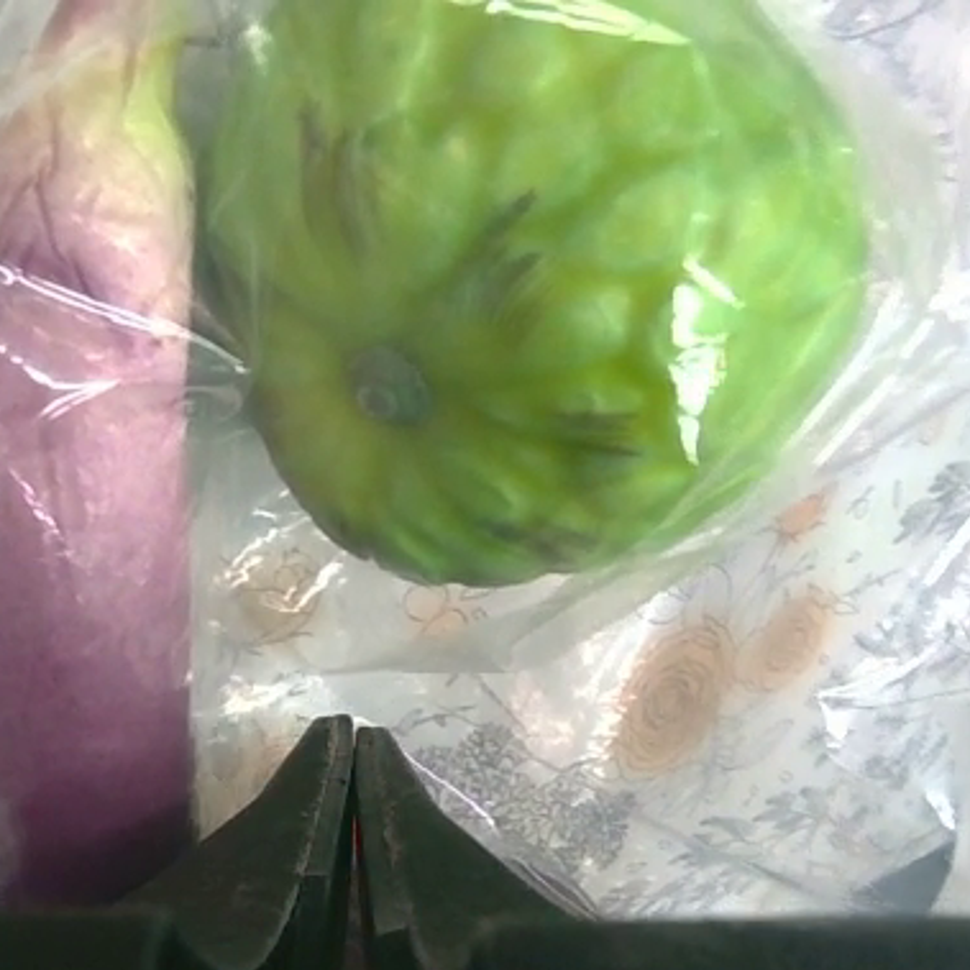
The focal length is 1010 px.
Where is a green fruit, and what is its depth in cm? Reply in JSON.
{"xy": [538, 267], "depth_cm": 8.9}
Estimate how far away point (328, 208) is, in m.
0.095
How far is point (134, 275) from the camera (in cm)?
9.4
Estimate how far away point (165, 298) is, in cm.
9.6
